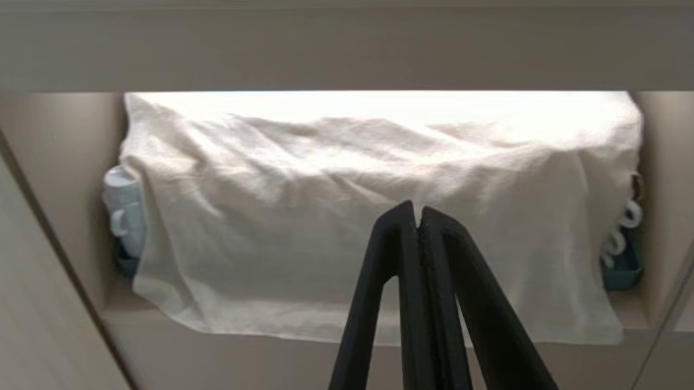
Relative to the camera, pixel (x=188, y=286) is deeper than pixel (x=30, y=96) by 0.18 meters.
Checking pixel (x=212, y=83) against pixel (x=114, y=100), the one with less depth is pixel (x=212, y=83).
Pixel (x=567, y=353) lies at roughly 0.93 meters from the camera.
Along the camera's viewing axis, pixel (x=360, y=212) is 0.90 meters out.
